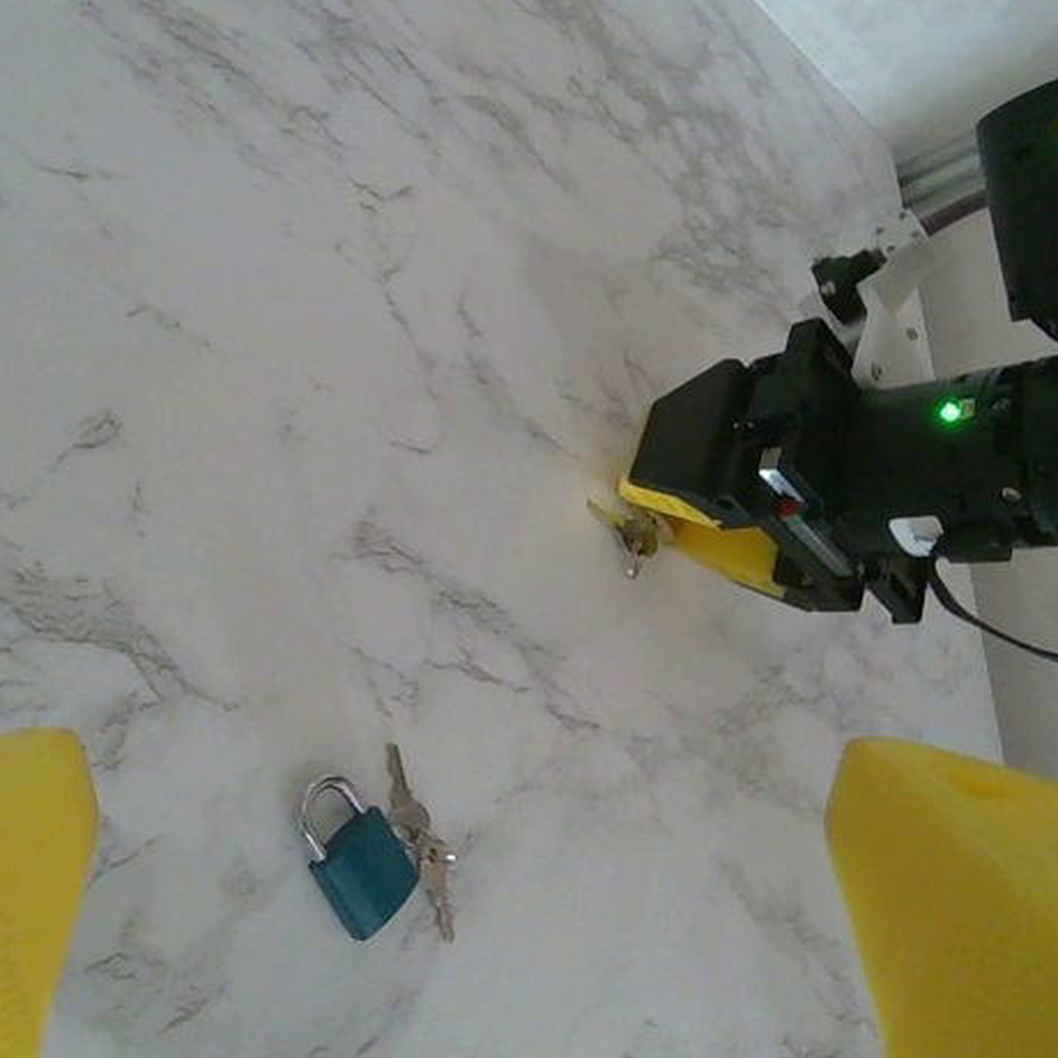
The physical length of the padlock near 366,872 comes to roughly four centimetres.
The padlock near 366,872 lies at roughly twenty-four centimetres from the camera.
